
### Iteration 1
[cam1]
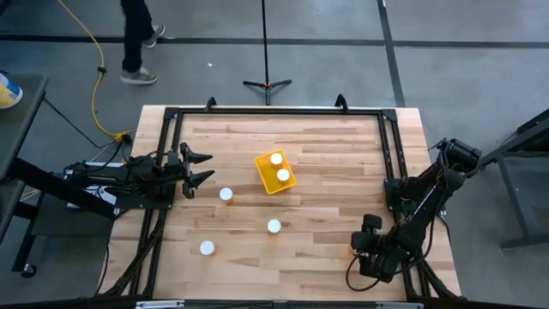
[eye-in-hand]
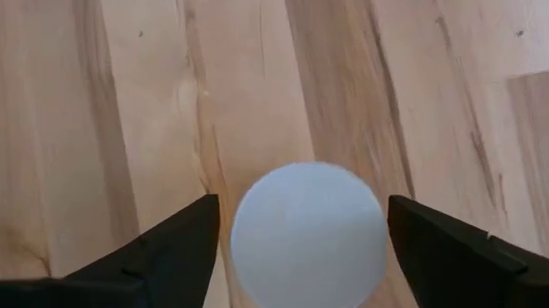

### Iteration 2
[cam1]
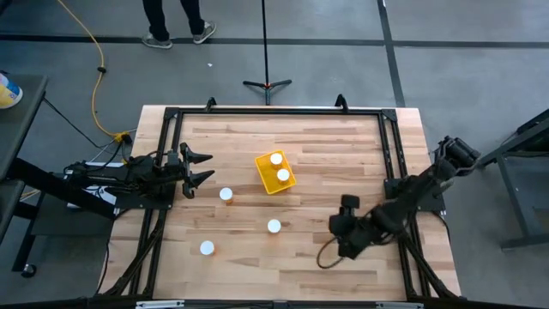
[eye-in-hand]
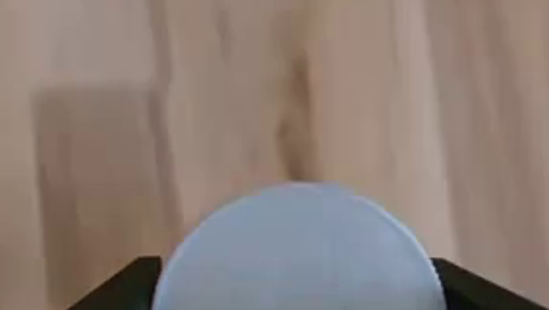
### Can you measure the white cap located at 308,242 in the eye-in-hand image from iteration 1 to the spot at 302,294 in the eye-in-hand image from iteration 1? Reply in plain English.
Straight-line distance, the white cap located at 308,242 in the eye-in-hand image from iteration 1 to the spot at 302,294 in the eye-in-hand image from iteration 1: 1.5 cm.

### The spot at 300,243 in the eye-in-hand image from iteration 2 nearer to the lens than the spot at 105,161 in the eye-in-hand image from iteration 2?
yep

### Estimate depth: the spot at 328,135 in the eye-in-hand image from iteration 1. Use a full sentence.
The spot at 328,135 in the eye-in-hand image from iteration 1 lies at roughly 15.7 cm from the camera.

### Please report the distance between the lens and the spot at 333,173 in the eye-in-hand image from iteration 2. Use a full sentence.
The range from the camera to the spot at 333,173 in the eye-in-hand image from iteration 2 is 20.4 cm.

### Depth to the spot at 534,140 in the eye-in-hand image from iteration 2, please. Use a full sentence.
The z-distance from the camera to the spot at 534,140 in the eye-in-hand image from iteration 2 is 22.3 cm.

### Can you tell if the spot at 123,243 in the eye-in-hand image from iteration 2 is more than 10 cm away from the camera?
yep

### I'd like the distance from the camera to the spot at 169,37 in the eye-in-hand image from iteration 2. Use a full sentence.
From where the picture was taken, the spot at 169,37 in the eye-in-hand image from iteration 2 is about 19.8 cm away.

